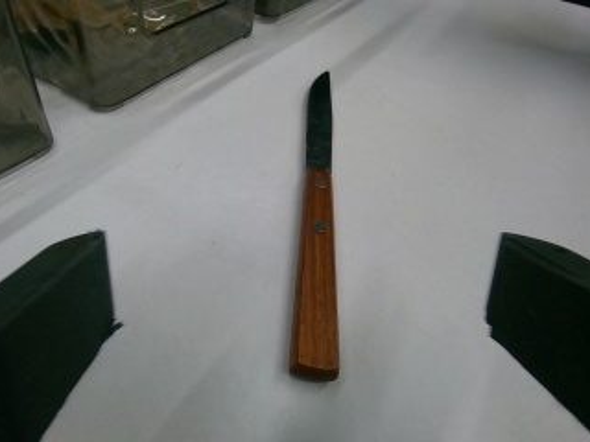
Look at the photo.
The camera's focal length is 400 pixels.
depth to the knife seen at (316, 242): 16.4 cm
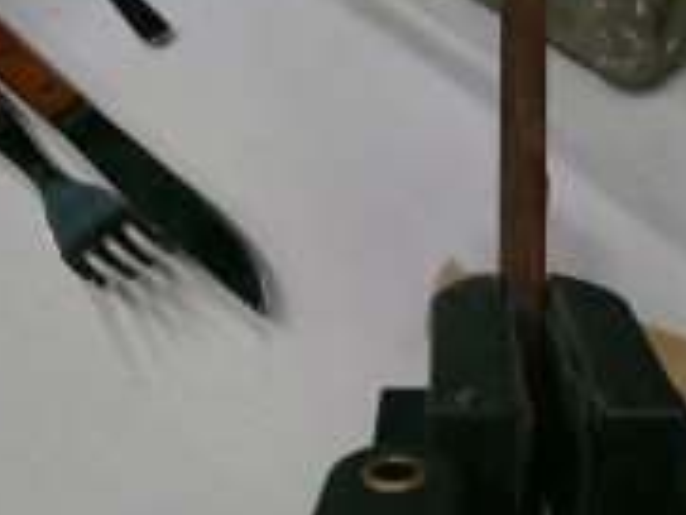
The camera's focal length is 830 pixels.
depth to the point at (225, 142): 25.4 cm
